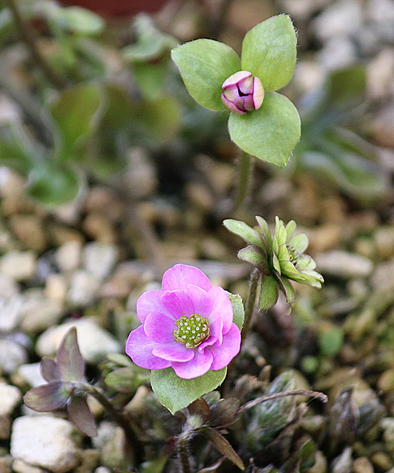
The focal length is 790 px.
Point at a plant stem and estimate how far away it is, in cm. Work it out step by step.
Location: (282, 395)
Edges: (240, 407), (324, 394)
Apparent size = √((324 - 240)² + (407 - 394)²) = 85 px
Real size ≈ 1.6 cm
Depth = focal length · real size / apparent size = 790 · 1.6 / 85 = 14.9 cm
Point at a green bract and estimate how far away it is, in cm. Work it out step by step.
Location: (262, 64)
Edges: (218, 41), (289, 156)
Apparent size = √((289 - 218)² + (156 - 41)²) = 135 px
Real size ≈ 2.7 cm
Depth = focal length · real size / apparent size = 790 · 2.7 / 135 = 15.8 cm
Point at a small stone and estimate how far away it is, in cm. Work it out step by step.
Location: (85, 336)
Edges: (38, 338), (118, 343)
Apparent size = √((118 - 38)² + (343 - 338)²) = 80 px
Real size ≈ 2.0 cm
Depth = focal length · real size / apparent size = 790 · 2.0 / 80 = 19.8 cm
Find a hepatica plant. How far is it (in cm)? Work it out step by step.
Location: (185, 335)
Edges: (172, 410), (196, 269)
Apparent size = √((196 - 172)² + (410 - 269)²) = 143 px
Real size ≈ 2.6 cm
Depth = focal length · real size / apparent size = 790 · 2.6 / 143 = 14.4 cm
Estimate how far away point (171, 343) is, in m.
0.149
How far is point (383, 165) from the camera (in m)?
0.247
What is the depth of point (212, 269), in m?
0.223
